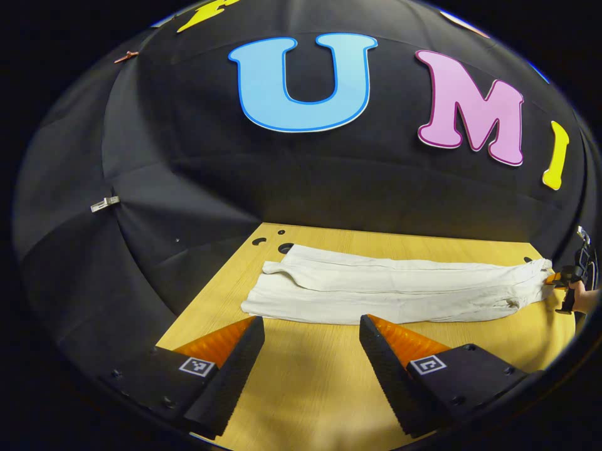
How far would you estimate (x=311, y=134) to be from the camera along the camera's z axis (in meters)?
0.412

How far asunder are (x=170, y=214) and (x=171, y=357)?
25.28 inches

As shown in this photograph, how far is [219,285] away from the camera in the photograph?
16.11 inches

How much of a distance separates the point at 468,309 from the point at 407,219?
336 mm

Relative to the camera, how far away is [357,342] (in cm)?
26.1

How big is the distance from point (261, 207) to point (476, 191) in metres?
0.637

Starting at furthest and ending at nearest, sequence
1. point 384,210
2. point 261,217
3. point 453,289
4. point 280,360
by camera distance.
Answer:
1. point 261,217
2. point 384,210
3. point 453,289
4. point 280,360

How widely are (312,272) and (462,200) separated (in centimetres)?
46.3

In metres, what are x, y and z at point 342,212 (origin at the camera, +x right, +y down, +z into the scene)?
(0.118, -0.044, 0.560)

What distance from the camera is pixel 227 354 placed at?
0.286 feet

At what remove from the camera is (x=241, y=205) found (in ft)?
2.022

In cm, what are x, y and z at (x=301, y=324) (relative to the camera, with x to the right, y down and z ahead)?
(-0.1, 19.4, 30.9)

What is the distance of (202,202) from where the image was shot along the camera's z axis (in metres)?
0.602

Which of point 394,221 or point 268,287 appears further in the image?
point 394,221

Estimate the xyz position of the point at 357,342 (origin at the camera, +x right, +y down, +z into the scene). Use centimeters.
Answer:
(8.9, 21.4, 26.3)

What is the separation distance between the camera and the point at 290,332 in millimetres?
293

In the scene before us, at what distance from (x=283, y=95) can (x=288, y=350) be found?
0.559 meters

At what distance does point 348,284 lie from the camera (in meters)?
0.389

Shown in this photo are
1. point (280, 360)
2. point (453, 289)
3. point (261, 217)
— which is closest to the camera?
point (280, 360)

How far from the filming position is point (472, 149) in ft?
1.033

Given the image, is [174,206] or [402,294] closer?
[402,294]

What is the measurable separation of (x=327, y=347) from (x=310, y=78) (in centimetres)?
58.2
